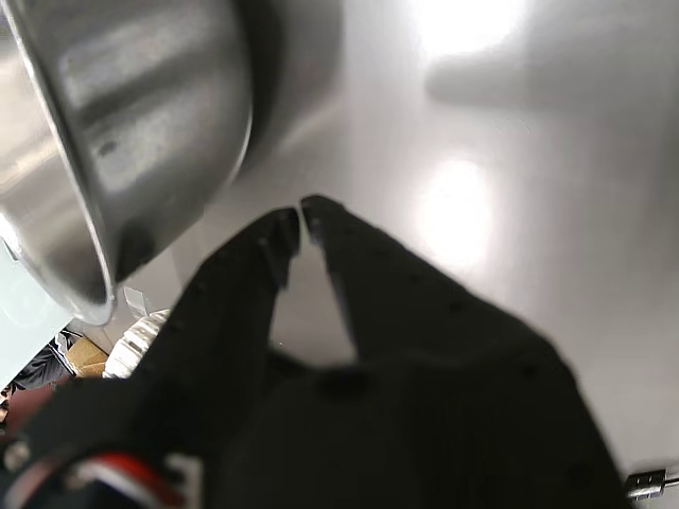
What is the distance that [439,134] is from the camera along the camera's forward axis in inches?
6.25

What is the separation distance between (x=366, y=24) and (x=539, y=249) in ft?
0.352

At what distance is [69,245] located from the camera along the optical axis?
246mm

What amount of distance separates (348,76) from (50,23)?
111mm

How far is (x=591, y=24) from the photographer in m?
0.101

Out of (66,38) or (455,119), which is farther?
(455,119)

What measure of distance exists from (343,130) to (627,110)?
0.113 m

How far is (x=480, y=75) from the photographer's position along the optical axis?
0.135 m

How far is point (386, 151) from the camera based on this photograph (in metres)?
0.177

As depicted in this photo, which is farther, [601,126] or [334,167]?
[334,167]

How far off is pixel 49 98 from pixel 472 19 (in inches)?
5.01

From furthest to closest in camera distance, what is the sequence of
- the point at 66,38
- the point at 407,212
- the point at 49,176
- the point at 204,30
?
the point at 49,176 > the point at 407,212 > the point at 204,30 > the point at 66,38

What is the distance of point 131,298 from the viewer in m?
0.433

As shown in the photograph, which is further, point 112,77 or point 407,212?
point 407,212

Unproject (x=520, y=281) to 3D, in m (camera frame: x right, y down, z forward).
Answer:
(0.081, 0.010, 0.180)

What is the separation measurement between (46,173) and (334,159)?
7.92 inches

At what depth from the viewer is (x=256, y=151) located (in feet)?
0.711

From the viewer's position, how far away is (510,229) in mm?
168

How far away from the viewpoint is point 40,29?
9.0cm

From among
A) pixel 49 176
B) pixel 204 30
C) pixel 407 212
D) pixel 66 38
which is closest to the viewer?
pixel 66 38

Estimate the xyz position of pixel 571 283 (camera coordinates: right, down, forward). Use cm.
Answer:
(9.9, 1.1, 16.5)

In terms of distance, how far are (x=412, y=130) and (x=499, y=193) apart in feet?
0.132

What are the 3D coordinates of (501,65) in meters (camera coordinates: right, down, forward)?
(0.056, -0.062, 0.129)
